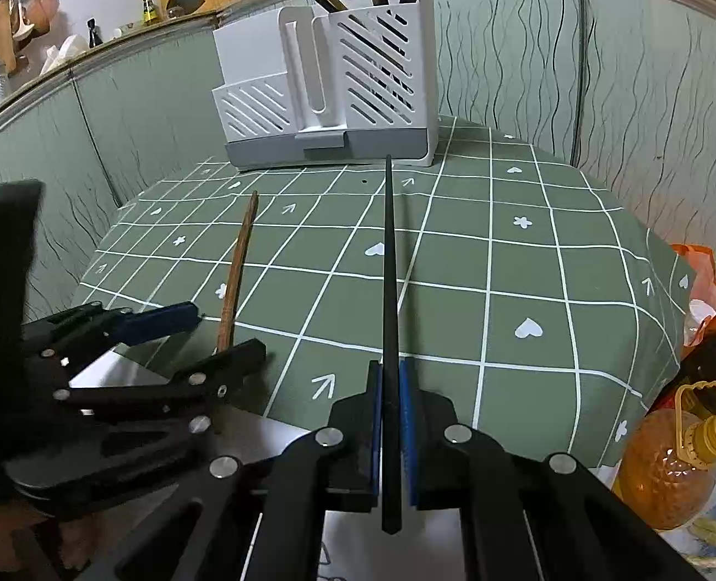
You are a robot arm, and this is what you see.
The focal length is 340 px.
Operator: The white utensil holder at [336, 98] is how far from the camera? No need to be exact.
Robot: Roughly 29 centimeters from the viewpoint.
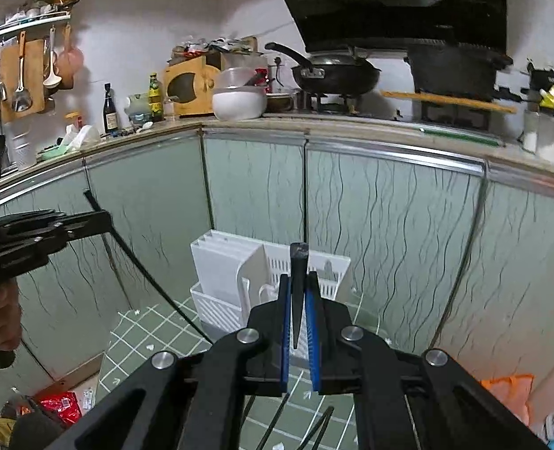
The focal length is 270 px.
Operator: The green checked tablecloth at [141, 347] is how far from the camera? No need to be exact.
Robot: Roughly 44 centimeters from the viewpoint.
